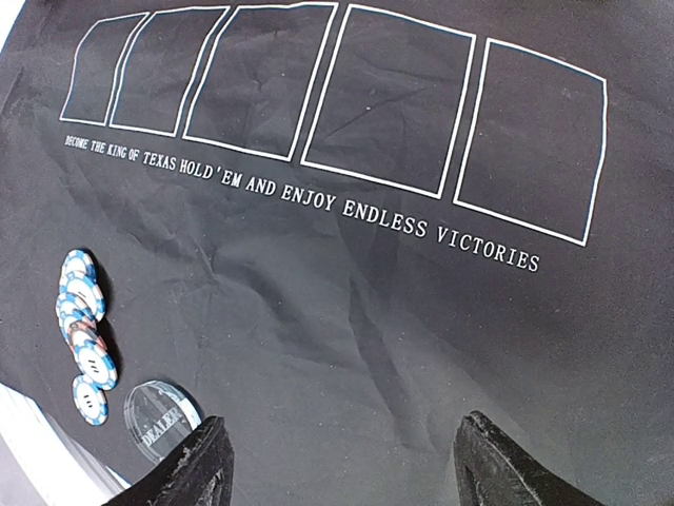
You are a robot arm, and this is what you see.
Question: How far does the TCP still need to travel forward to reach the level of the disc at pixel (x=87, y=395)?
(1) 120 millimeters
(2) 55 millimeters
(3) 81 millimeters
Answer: (3)

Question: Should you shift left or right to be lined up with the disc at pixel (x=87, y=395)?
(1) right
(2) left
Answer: (2)

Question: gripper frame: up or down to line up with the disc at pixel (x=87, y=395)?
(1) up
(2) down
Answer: (2)

